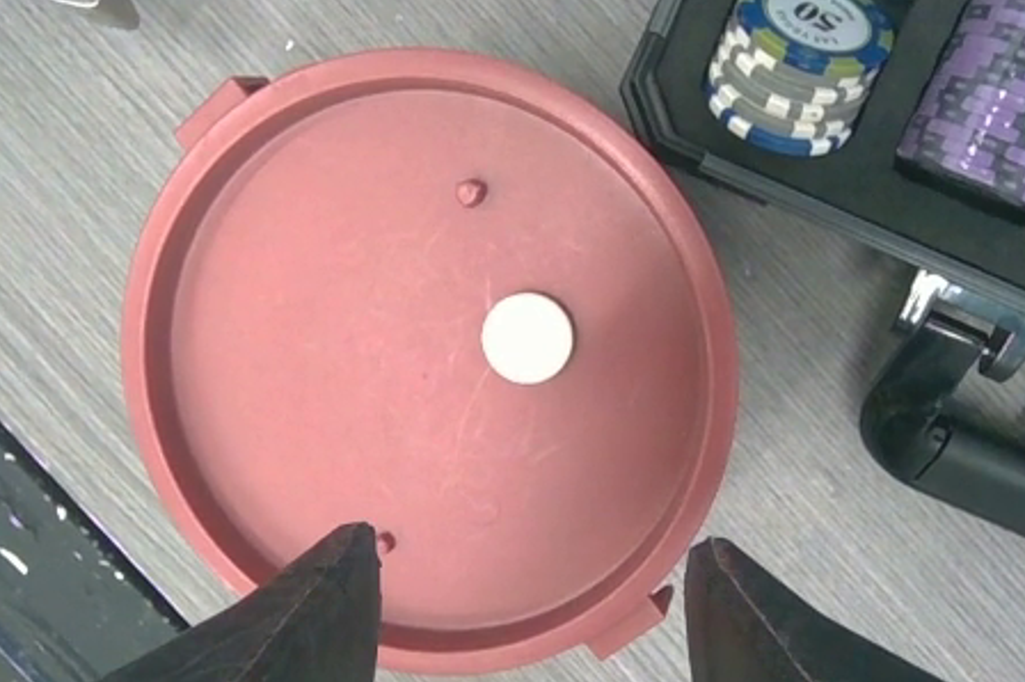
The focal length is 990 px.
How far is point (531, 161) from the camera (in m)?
0.218
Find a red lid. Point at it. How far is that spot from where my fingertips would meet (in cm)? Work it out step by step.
Where the fingertips would meet: pixel (528, 558), depth ≈ 14.9 cm
Red lid: pixel (428, 332), depth ≈ 23.2 cm
Ahead = object depth - fingertip depth = 23.2 - 14.9 = 8.3 cm
Right of the fingertips ≈ -2.5 cm
Down from the fingertips ≈ -4.3 cm
Distance = √(ahead² + right² + down²) = √(8.3² + (-2.5)² + (-4.3)²) = 9.7 cm
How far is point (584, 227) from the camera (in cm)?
22.0
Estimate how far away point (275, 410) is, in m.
0.242
